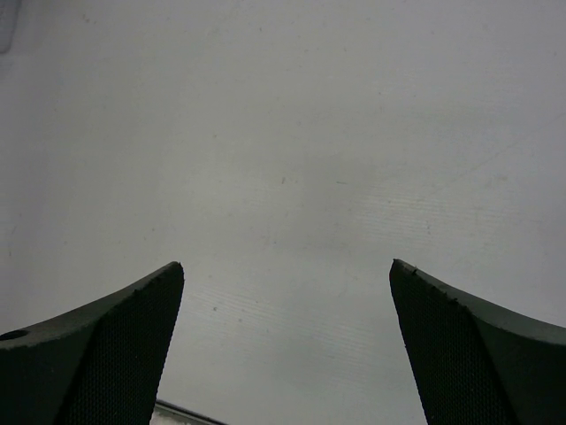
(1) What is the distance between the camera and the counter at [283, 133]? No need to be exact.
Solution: 38 cm.
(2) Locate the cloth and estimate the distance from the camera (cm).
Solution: This photo doesn't show any cloth.
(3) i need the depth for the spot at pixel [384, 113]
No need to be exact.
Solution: 36 cm.
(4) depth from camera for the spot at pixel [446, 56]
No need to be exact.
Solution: 35 cm.
